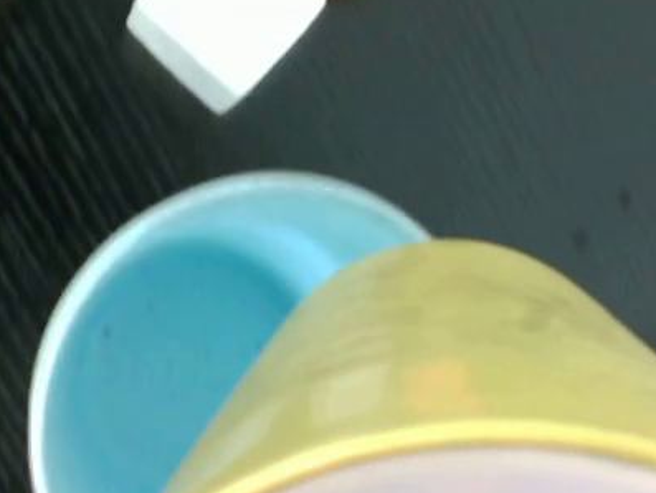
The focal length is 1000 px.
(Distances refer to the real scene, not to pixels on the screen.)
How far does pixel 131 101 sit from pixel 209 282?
5.2 centimetres

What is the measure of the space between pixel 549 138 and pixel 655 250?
5.1cm

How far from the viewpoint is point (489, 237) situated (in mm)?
289

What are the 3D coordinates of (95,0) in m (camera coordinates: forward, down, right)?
(0.253, -0.062, -0.059)

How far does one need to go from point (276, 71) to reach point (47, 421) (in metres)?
0.14

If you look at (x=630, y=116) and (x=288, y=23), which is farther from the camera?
(x=630, y=116)

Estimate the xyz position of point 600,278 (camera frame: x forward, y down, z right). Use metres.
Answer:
(0.305, 0.010, 0.083)

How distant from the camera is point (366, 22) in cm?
27.7

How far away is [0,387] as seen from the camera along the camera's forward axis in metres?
0.24

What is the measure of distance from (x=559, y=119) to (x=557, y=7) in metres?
0.03

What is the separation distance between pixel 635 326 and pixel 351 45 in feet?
0.41

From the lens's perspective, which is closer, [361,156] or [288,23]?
[288,23]

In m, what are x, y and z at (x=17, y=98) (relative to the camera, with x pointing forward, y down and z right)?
(0.246, -0.036, -0.076)

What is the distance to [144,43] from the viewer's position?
0.838 ft

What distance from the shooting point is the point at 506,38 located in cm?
29.3

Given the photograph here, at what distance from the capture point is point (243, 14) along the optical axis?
0.24 m

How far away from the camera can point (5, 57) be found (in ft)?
0.81

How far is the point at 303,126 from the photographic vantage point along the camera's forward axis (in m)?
0.27

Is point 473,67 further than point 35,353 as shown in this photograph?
Yes

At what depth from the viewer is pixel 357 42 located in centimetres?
27.6

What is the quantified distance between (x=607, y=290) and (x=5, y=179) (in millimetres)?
177
